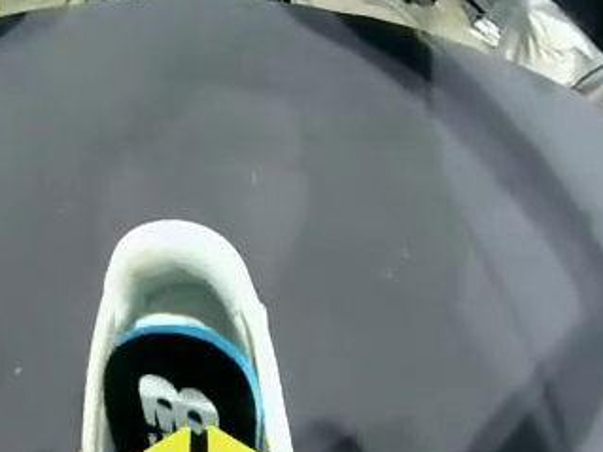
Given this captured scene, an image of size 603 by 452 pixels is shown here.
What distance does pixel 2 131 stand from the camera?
0.798 feet

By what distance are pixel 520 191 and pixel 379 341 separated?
0.224m

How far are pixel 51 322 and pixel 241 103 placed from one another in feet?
0.695

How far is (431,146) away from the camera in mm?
336

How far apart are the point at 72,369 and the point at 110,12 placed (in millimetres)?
336

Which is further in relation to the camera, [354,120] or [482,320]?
[354,120]

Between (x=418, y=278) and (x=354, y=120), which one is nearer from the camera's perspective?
(x=418, y=278)

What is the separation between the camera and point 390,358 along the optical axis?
245 millimetres

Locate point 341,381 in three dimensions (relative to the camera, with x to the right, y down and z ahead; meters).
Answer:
(0.027, 0.092, 0.230)

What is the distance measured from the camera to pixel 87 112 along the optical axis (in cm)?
26.8

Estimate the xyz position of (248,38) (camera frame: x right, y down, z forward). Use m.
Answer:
(-0.040, -0.175, 0.342)

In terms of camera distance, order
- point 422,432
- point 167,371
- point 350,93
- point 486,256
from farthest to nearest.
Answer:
point 350,93, point 486,256, point 422,432, point 167,371

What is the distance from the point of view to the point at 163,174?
0.850ft

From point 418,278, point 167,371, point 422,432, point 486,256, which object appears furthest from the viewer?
point 486,256

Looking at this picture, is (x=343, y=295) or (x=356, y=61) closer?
(x=343, y=295)

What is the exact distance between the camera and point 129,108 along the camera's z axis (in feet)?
0.910

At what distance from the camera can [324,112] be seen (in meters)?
0.320

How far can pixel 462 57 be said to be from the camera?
42.7cm

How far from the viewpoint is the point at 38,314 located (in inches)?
7.76

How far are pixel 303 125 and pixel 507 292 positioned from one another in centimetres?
21.0

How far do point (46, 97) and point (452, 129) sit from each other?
1.175 ft

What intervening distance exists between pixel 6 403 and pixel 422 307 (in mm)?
276

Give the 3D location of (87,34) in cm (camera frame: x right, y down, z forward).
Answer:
(-18.5, -18.8, 30.6)
